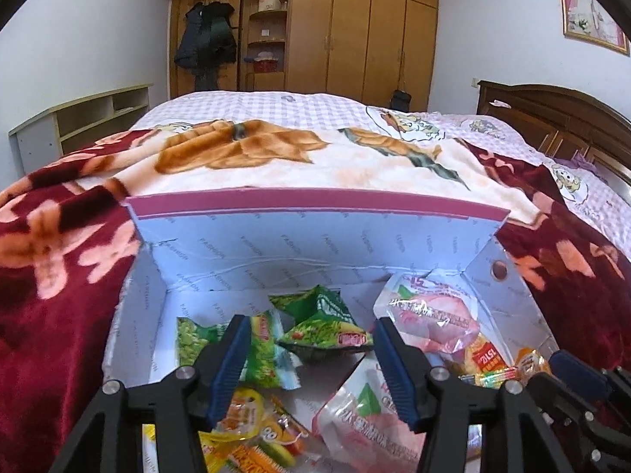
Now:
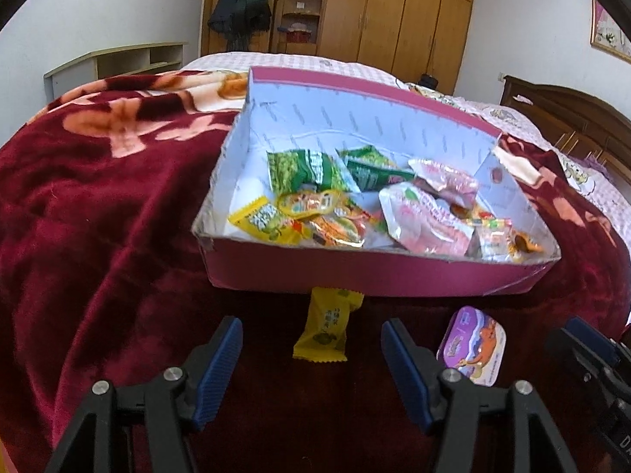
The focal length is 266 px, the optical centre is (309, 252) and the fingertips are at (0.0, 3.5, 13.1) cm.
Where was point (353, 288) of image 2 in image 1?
out of view
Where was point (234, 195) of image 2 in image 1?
[151, 378]
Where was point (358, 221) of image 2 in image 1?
[294, 446]
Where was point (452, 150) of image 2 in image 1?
[440, 248]
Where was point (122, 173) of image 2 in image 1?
[42, 335]
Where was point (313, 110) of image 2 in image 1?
[231, 241]
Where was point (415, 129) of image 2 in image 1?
[387, 236]
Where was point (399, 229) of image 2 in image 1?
[348, 455]
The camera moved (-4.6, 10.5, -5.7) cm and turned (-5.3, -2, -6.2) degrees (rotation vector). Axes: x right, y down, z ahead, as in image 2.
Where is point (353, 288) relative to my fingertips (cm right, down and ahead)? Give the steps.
Same point in image 1: out of view, so can't triangulate
Depth by eye ~ 15.0 cm
Right of the camera = (x - centre x) * depth / focal length = (353 - 309) * 15.0 / 266 = 2.5 cm
Down from the camera = (y - centre y) * depth / focal length = (288 - 252) * 15.0 / 266 = 2.0 cm
From the fingertips = (right, down, depth) - fingertips = (2.5, 2.0, 15.0) - (0.0, 3.5, 13.1) = (2.5, -1.5, 1.9) cm
Would the fingertips close on that exact spot? no
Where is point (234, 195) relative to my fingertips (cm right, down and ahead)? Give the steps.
Same point in image 1: (151, 378)
Lens distortion: too large to triangulate
Depth by eye ~ 20.4 cm
Right of the camera ~ -6.0 cm
Down from the camera ~ -4.6 cm
From the fingertips = (right, down, depth) - fingertips = (-6.0, -4.6, 20.4) - (0.0, 3.5, 13.1) = (-6.0, -8.1, 7.3) cm
Would the fingertips close on that exact spot? no
